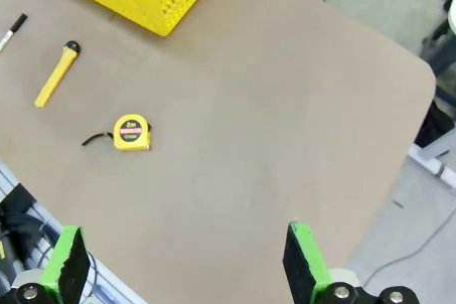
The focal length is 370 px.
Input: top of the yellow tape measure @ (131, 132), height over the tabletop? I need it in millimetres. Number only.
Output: 23
